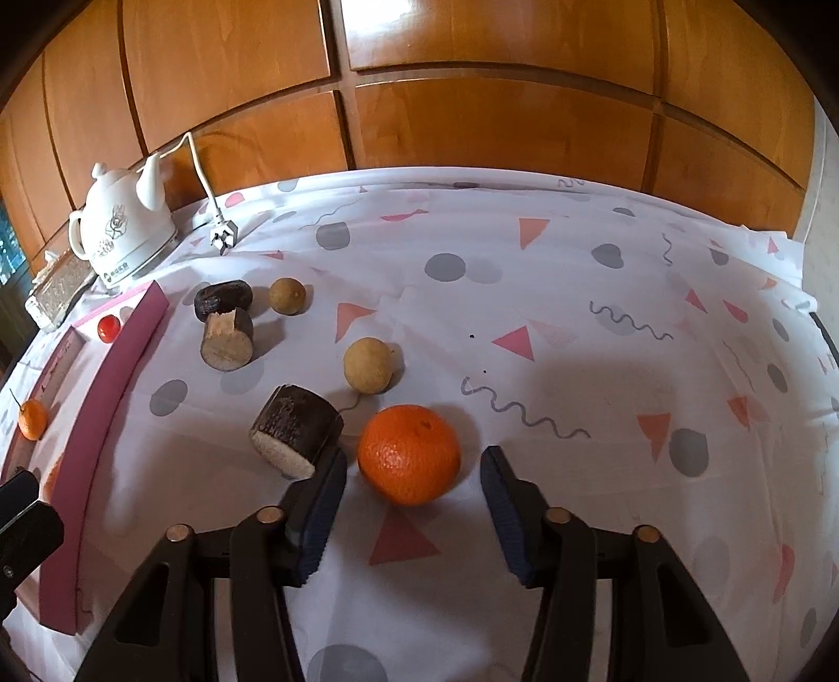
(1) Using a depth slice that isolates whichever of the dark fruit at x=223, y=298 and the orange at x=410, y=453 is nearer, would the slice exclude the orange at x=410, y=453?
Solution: no
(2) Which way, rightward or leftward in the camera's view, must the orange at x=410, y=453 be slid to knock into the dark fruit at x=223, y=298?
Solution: leftward
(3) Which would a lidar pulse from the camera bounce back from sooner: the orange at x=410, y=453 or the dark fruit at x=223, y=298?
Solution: the orange
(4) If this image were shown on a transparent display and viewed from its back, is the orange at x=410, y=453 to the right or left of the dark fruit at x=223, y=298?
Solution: left
